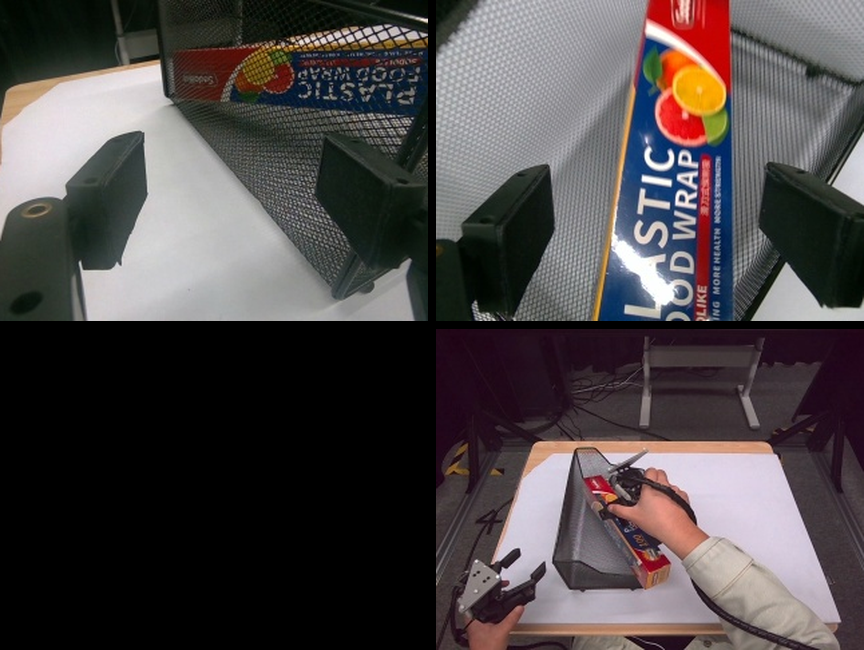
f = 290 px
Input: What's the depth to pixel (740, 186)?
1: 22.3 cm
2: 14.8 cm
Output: 1
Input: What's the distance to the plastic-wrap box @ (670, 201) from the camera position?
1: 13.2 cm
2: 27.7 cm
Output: 1
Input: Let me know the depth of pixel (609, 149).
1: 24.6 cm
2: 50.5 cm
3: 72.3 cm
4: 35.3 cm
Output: 1
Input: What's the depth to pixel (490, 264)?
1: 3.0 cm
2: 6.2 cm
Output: 2
